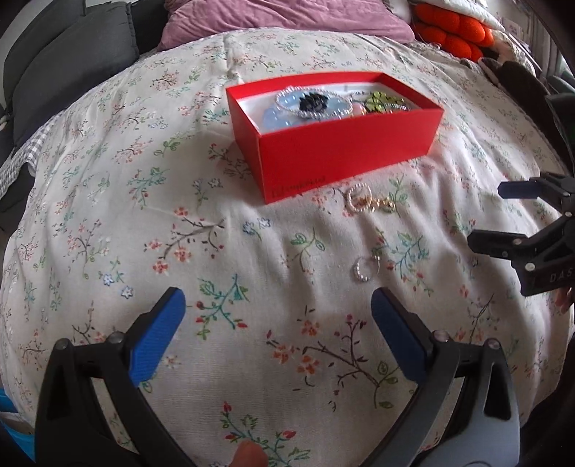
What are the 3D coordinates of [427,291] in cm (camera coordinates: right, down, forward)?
(9.0, 3.7, 12.0)

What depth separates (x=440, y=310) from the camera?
0.112 meters

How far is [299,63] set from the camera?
0.948 feet

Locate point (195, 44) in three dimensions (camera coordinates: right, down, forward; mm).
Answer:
(-191, -405, 319)

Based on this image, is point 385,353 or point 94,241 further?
point 94,241

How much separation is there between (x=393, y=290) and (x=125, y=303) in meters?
0.169

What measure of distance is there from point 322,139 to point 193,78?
30.3 cm

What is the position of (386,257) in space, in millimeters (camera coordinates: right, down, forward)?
(64, 16, 135)

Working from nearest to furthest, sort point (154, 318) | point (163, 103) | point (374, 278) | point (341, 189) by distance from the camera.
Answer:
1. point (154, 318)
2. point (374, 278)
3. point (341, 189)
4. point (163, 103)

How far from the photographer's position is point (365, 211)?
155 millimetres

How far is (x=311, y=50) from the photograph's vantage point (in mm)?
304

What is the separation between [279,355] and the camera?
103 millimetres

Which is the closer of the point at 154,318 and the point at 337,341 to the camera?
the point at 154,318

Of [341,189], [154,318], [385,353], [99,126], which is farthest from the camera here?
[99,126]

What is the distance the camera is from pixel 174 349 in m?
0.100

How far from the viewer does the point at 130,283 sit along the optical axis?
11.9 cm

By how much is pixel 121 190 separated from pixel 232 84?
0.204 metres

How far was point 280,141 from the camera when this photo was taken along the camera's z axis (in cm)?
11.8

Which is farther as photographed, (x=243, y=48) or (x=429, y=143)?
(x=243, y=48)

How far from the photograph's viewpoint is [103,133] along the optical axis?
9.75 inches

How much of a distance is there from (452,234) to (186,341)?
200 mm

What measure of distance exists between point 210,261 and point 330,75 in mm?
199

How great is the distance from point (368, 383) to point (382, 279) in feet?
0.207
